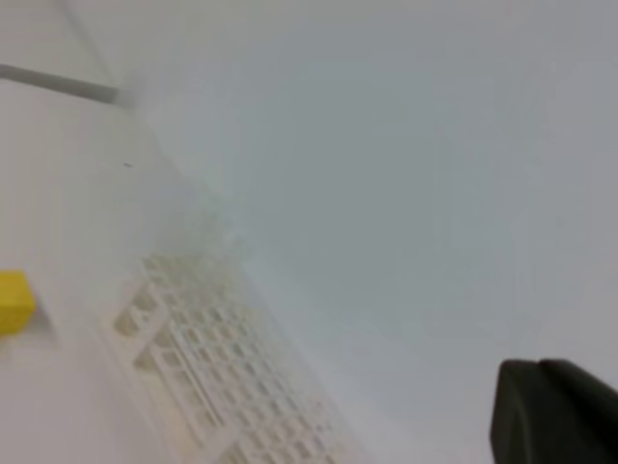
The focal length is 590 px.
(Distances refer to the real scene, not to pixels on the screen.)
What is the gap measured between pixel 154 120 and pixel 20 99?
0.16m

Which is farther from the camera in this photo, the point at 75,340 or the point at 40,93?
the point at 40,93

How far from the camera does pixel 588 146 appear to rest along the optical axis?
43.6 centimetres

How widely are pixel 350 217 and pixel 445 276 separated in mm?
106

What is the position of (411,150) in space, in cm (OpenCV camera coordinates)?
(9.9, -8.6, 51.2)

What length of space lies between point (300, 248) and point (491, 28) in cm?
25.4

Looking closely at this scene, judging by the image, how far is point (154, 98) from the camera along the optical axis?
0.72 meters

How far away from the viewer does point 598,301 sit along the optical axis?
16.99 inches

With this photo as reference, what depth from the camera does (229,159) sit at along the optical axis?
64.0 centimetres

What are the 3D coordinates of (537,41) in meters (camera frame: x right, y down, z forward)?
(0.184, -0.160, 0.457)

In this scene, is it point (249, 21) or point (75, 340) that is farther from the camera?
point (249, 21)

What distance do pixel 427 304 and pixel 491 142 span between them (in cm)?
14.3

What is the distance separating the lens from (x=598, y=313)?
1.415ft

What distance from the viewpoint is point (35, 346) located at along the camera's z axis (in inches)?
14.05

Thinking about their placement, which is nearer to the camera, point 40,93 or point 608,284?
point 608,284

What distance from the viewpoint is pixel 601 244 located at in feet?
1.42

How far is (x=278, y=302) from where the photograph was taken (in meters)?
0.56

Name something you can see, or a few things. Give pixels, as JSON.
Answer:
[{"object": "white plastic grid rack", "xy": [208, 371]}]
